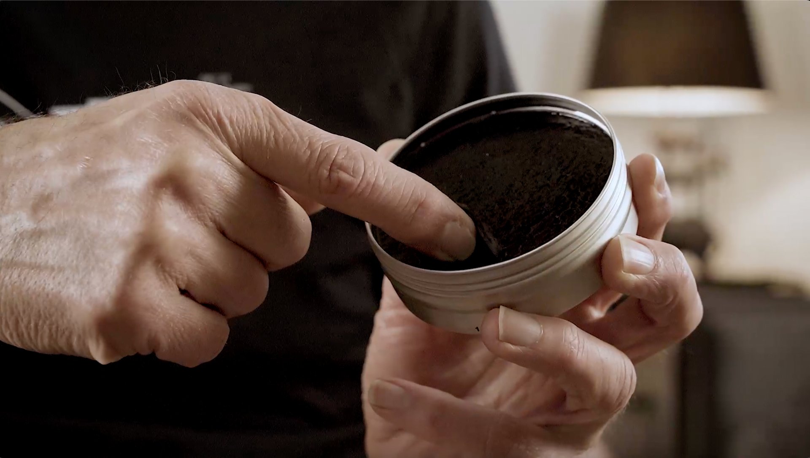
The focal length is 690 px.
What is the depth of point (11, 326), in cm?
19.7
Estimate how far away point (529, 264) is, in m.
0.199
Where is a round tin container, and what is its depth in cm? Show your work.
Location: (529, 270)
Edge pixels: (432, 323), (616, 141)
Size in the image = sqrt((616 - 432)^2 + (323 - 141)^2) = 259 px
True size ≈ 7.9 cm
Distance = focal length * true size / size in the image = 690 * 7.9 / 259 = 21.0 cm
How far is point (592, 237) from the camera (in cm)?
20.6
